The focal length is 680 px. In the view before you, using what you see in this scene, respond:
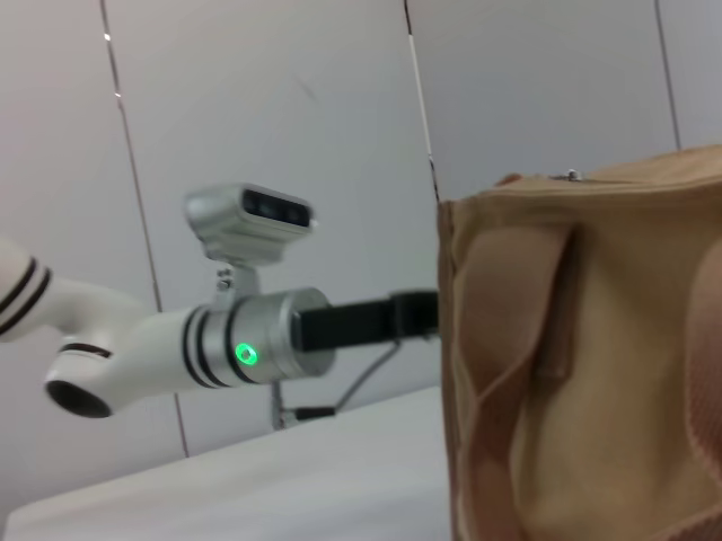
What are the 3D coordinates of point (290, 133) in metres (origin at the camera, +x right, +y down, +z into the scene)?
(-0.104, -0.185, 0.909)

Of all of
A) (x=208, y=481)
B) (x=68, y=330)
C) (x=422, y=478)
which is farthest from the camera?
(x=208, y=481)

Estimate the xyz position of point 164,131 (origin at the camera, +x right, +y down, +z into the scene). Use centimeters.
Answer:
(-25.3, -17.4, 84.9)

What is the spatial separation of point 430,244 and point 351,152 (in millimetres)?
174

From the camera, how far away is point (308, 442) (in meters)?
0.818

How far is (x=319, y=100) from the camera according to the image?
92.6cm

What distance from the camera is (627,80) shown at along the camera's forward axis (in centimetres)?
67.8

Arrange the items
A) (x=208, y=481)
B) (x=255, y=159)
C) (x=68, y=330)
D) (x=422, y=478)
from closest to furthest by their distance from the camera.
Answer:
(x=68, y=330) < (x=422, y=478) < (x=208, y=481) < (x=255, y=159)

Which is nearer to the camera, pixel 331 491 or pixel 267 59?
pixel 331 491

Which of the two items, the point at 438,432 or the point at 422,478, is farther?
the point at 438,432

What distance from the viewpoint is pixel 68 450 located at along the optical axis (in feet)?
2.657

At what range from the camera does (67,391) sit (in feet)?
1.682

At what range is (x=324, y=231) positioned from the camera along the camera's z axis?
92.7 centimetres

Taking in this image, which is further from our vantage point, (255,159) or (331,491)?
(255,159)

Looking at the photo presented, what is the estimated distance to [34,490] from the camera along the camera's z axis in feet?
2.604

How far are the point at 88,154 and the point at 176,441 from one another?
0.364 metres

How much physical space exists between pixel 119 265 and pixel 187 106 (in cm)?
21.5

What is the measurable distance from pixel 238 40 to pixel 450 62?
27.9cm

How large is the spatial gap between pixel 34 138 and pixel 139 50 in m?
0.163

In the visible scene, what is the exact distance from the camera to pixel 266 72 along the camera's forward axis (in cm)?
89.9

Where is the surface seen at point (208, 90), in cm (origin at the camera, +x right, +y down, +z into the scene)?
(-20.3, -23.0, 86.9)

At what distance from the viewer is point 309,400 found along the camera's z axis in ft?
3.021

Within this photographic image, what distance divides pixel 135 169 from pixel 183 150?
0.203ft
